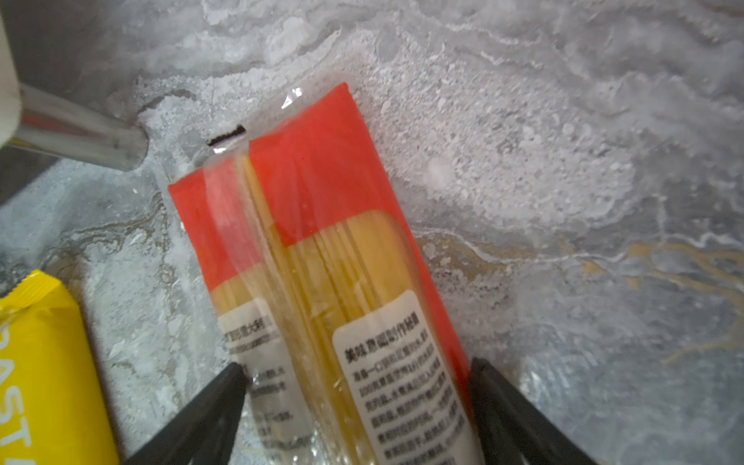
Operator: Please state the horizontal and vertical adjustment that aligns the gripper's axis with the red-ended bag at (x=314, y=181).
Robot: 0.015 meters to the left, then 0.063 meters up
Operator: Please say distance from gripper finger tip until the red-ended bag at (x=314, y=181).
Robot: 0.068 meters
